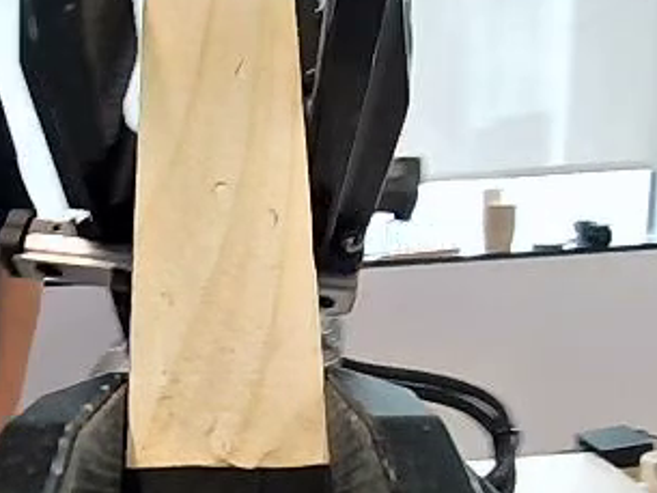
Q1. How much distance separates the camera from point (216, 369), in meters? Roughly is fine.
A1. About 0.09 meters

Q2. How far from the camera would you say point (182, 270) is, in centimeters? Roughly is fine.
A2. About 9 centimeters

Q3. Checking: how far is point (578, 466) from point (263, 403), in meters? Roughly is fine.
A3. About 1.02 meters

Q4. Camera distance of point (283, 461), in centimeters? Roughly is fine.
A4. About 8 centimeters

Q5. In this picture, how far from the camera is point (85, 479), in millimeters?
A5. About 64 millimeters

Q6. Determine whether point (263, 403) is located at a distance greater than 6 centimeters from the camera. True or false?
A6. True

